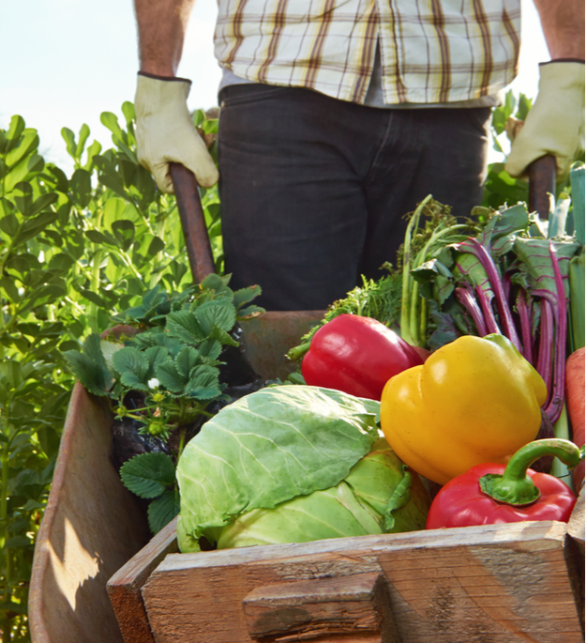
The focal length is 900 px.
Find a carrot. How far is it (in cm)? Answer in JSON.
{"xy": [576, 405], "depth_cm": 69.8}
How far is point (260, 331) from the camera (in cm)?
104.0
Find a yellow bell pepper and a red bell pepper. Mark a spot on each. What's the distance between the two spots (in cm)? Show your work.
Yellow bell pepper: pixel (463, 407), depth: about 60.1 cm
Red bell pepper: pixel (508, 491), depth: about 56.0 cm
Offset in the image plane: about 5.2 cm
Depth offset = 60.1 - 56.0 = 4.1 cm
Straight-line distance = sqrt(offset in the image plane^2 + depth offset^2) = sqrt(5.2^2 + 4.1^2) = 6.6 cm
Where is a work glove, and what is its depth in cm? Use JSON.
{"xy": [169, 131], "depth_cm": 115.9}
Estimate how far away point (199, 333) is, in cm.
85.5
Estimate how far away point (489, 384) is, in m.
0.596
